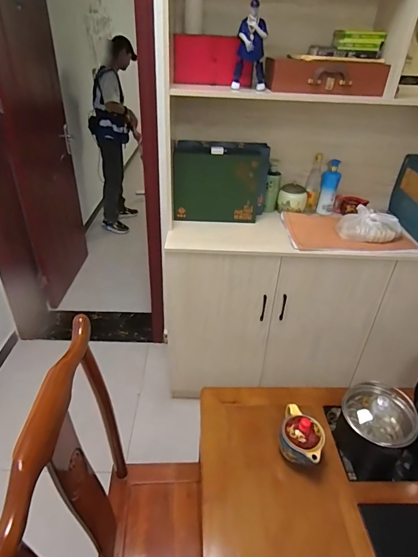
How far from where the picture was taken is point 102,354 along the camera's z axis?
1909 mm

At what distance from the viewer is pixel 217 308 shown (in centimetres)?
145.7

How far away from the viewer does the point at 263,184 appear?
1.486 meters

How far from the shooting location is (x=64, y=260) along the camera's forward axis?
7.499 ft

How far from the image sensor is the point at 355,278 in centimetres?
136.7

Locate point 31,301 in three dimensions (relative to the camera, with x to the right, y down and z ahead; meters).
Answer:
(-1.031, 0.132, 2.074)

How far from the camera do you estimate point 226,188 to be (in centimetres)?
143.0

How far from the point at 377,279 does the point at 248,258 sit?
50.1 cm

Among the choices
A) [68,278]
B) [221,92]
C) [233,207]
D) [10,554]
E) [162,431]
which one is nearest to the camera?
[10,554]

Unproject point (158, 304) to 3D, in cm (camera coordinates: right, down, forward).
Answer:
(-26.6, 13.5, 188.3)

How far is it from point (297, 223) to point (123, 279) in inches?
48.49

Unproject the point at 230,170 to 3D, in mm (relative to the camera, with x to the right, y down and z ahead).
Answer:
(84, -417, 1389)

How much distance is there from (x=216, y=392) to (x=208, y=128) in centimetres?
101.2

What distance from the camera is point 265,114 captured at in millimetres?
1380

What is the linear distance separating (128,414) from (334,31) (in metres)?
1.747

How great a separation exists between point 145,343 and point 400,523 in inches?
54.92

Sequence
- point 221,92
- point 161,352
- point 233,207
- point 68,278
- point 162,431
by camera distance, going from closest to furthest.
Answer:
point 221,92
point 233,207
point 162,431
point 161,352
point 68,278

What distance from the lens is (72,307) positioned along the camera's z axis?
2250 mm

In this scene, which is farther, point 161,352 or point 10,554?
point 161,352

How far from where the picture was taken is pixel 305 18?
4.113 ft

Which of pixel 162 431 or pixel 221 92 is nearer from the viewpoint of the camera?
pixel 221 92

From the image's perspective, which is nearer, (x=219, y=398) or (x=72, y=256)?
(x=219, y=398)

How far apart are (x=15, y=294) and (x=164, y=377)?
946mm
